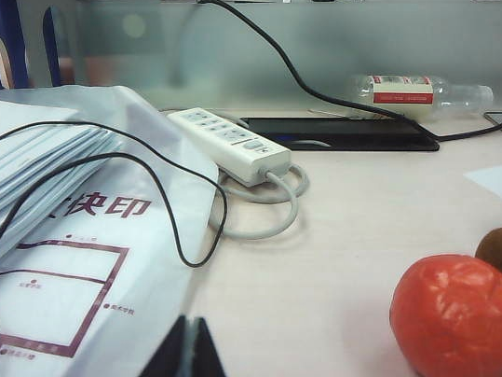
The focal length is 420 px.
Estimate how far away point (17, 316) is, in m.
0.28
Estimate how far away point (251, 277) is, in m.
0.34
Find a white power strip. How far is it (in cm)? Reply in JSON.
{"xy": [246, 155], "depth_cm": 44.6}
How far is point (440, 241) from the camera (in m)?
0.38
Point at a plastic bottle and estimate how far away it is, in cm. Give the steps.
Position in the image: (413, 96)
Endpoints: (356, 95), (492, 98)
Apparent size = √((492 - 356)² + (98 - 95)²) = 136 px
True size ≈ 19.7 cm
Distance from the camera = focal length × true size / apparent size = 420 × 19.7 / 136 = 60.8 cm
